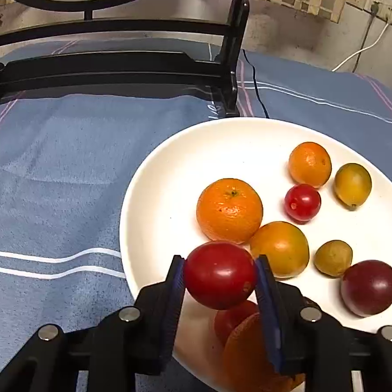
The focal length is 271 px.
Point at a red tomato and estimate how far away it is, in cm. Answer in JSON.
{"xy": [219, 275], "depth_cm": 10.3}
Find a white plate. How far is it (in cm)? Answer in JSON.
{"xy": [152, 189], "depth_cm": 18.8}
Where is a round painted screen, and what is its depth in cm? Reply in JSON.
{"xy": [100, 53], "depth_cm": 26.3}
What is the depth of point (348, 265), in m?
0.172
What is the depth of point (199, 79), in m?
0.307
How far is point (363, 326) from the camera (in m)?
0.160
